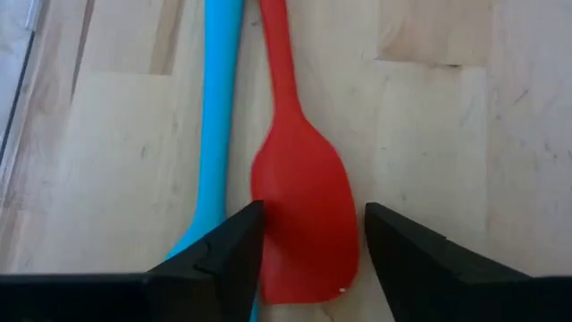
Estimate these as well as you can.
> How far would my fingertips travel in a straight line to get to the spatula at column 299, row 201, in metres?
around 0.019 metres
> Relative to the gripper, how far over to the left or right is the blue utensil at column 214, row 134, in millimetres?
left 35 millimetres
